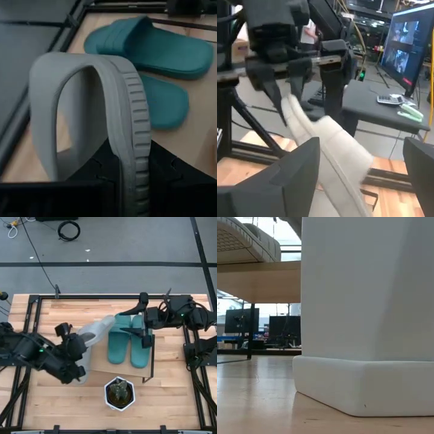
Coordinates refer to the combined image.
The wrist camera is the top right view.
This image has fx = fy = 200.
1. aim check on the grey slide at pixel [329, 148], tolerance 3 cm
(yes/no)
no
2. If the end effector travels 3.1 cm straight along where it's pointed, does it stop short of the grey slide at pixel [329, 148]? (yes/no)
yes
